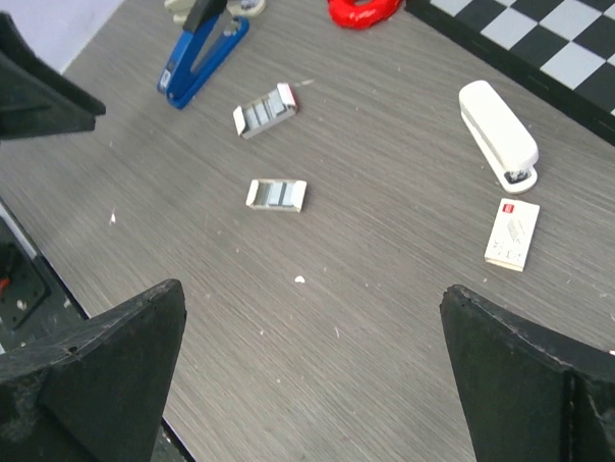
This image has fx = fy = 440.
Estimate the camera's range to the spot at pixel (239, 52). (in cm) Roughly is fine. about 59 cm
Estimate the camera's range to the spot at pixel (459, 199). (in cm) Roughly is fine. about 40 cm
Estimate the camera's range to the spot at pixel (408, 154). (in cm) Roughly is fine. about 44 cm
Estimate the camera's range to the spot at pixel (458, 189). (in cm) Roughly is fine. about 41 cm
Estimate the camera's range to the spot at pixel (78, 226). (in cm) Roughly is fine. about 58 cm
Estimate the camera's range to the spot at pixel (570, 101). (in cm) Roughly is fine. about 37 cm
